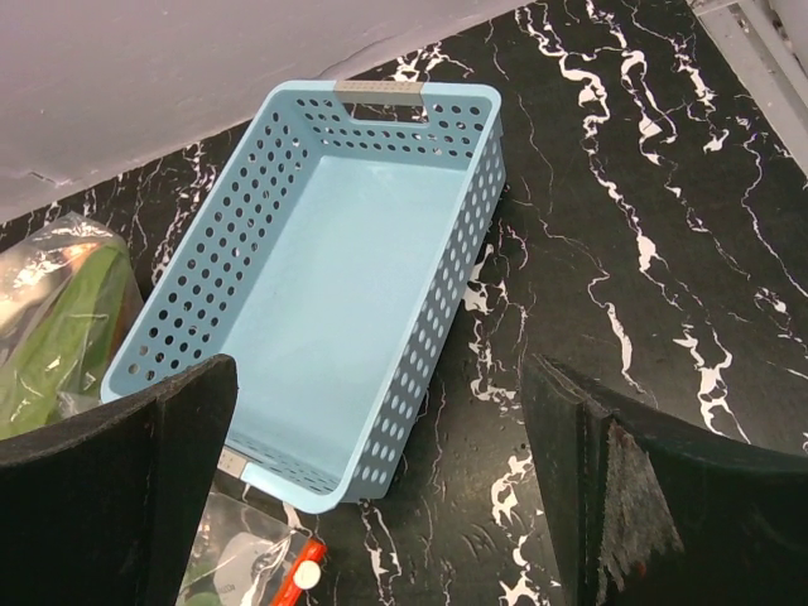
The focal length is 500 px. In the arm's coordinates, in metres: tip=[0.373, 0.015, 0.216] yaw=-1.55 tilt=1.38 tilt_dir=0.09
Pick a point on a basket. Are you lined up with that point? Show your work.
Basket: at (323, 259)
Going straight down, the gripper lands at: (499, 469)
Offset right in the picture ≈ -0.132 m
Offset up in the picture ≈ 0.185 m
Picture right, in the arm's axes = (cos(yaw), sin(yaw)) = (cos(-1.55), sin(-1.55)) = (0.021, -1.000)
Picture up, in the arm's axes = (-sin(yaw), cos(yaw)) = (1.000, 0.021)
Move = offset right × picture right + offset up × picture up = -0.132 × (0.021, -1.000) + 0.185 × (1.000, 0.021) = (0.182, 0.136) m
Target = tip + move = (0.373, 0.015) + (0.182, 0.136) = (0.555, 0.151) m
Distance to move = √(0.182² + 0.136²) = 0.227 m
Lined up (within 0.02 m)? 0.227 ≥ 0.02, so no
